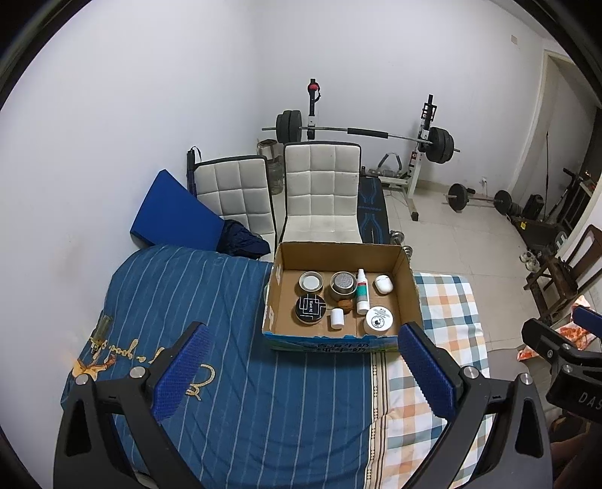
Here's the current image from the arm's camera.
Looking at this photo, what's the depth of the surface at x=497, y=220? In centimeters, please. A rough figure will do. Digits only.
193
How long would a straight line from the open cardboard box seen at x=409, y=280 to the surface at x=398, y=365 be? In centimeters, please. A rough figure will do. Digits only.
21
Which lies at the greater depth: the white round tin seen at x=378, y=319 or the white mouse-like case seen at x=383, y=284?
white mouse-like case
In terms of distance to the camera, which is greater: the open cardboard box seen at x=409, y=280 or the blue cushion seen at x=169, y=210?
blue cushion
For this photo, is the barbell rack seen at x=361, y=131 or the blue striped cover seen at x=181, y=293 closer to the camera?
blue striped cover
Given 100cm, is the white spray bottle seen at x=361, y=292 nearer the camera than that? (yes/no)
Yes.
